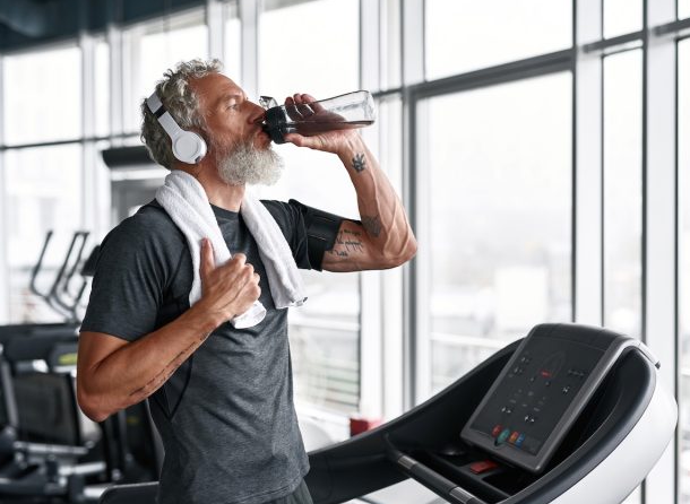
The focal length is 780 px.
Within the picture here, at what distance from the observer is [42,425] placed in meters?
4.73

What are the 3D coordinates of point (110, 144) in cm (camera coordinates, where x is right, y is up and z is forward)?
(-168, 77, 559)

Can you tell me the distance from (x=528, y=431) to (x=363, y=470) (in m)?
0.44

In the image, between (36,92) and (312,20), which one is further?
(36,92)

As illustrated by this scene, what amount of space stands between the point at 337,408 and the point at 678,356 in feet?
10.00

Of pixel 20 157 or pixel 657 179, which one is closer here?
pixel 657 179

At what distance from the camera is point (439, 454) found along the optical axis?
5.83ft

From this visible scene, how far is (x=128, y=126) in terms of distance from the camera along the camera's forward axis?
5.58 meters

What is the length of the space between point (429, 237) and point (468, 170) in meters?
3.08

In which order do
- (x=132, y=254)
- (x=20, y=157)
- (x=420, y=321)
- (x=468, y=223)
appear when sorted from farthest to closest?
1. (x=468, y=223)
2. (x=20, y=157)
3. (x=420, y=321)
4. (x=132, y=254)

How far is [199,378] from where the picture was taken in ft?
4.25

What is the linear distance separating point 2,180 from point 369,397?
3.96 metres

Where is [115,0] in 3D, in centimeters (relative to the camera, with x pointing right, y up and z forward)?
(-166, 182, 565)

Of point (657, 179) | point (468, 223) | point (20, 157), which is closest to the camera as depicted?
point (657, 179)

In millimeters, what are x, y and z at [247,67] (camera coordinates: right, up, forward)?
(-590, 1114, 4708)

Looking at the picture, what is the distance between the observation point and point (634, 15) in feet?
9.04

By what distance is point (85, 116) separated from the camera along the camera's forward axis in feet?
18.8

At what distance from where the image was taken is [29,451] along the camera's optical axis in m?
4.68

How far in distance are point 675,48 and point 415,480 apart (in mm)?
1735

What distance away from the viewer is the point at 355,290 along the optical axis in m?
4.31

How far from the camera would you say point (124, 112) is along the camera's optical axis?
18.3 feet

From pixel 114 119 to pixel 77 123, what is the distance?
701 mm
